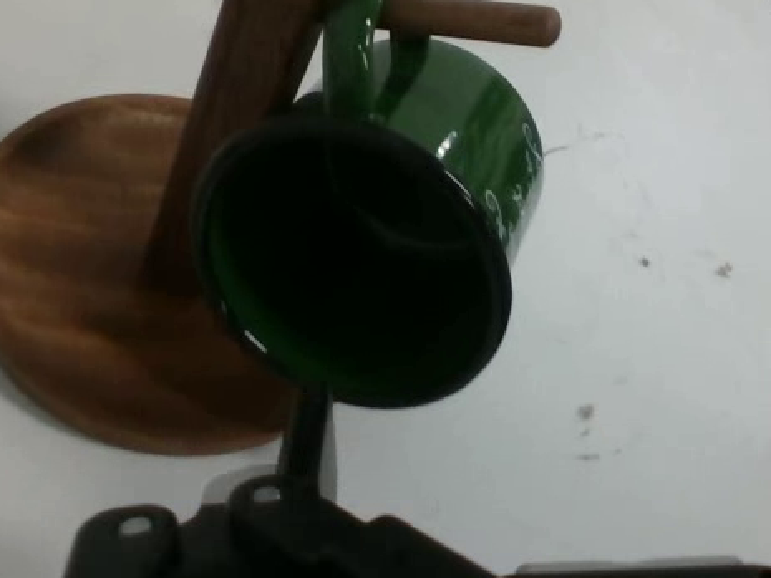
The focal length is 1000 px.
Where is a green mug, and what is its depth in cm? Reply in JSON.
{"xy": [362, 217], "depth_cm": 32.7}
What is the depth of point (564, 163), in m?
0.50
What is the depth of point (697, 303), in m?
0.48
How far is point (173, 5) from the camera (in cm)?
45.5
